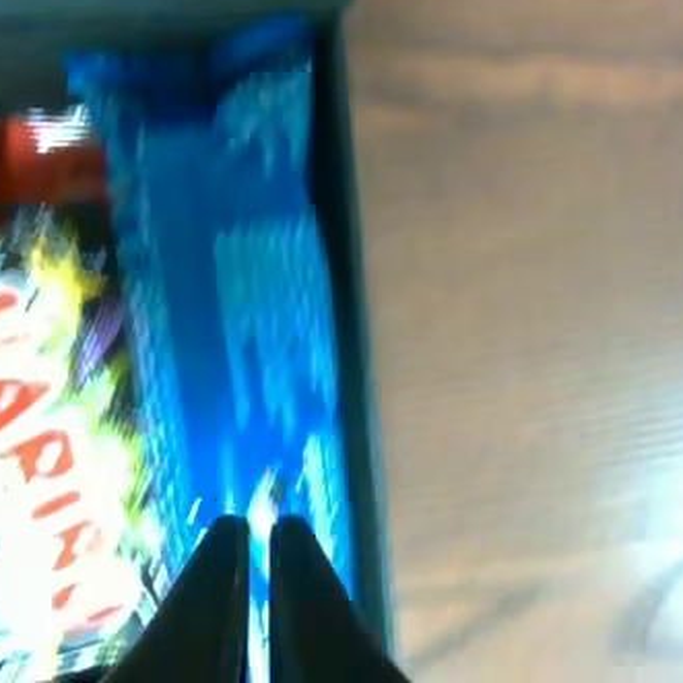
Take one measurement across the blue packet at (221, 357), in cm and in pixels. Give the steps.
Physical size ≈ 4.3 cm
Opposite edges: (139, 373), (333, 336)
Apparent size = √((333 − 139)² + (373 − 336)²) = 197 px
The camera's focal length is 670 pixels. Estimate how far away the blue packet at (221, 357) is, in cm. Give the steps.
Distance from the camera = focal length × physical size / apparent size = 670 × 4.3 / 197 = 14.6 cm
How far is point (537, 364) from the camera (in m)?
0.250
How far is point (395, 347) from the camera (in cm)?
23.6
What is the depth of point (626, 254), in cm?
25.3
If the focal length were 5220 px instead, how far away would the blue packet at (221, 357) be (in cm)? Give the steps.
Distance from the camera = focal length × physical size / apparent size = 5220 × 4.3 / 197 = 113.9 cm
